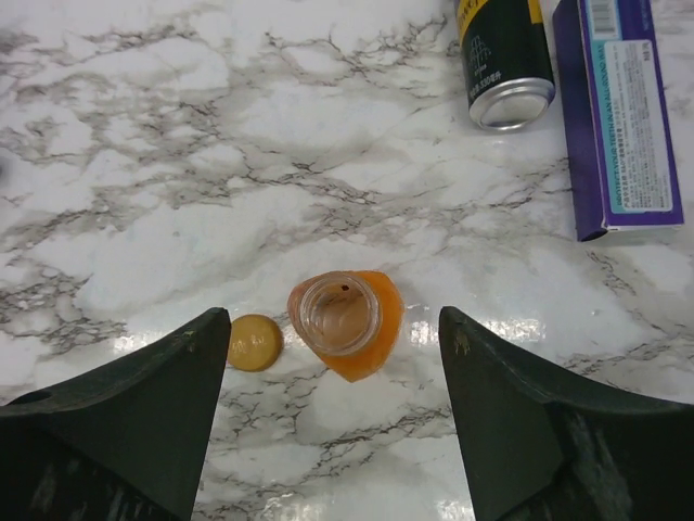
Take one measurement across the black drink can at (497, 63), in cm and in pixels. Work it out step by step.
Physical size ≈ 5.4 cm
Edge pixels: (463, 68), (548, 56)
Size in the image = √((548 − 463)² + (68 − 56)²) = 86 px
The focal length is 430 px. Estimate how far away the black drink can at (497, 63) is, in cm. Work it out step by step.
Distance = focal length × physical size / size in the image = 430 × 5.4 / 86 = 27.0 cm
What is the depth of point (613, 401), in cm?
6.8
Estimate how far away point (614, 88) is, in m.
0.278
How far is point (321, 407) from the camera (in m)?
0.291
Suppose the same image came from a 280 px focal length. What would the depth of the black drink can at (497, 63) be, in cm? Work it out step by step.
Distance = focal length × physical size / size in the image = 280 × 5.4 / 86 = 17.6 cm
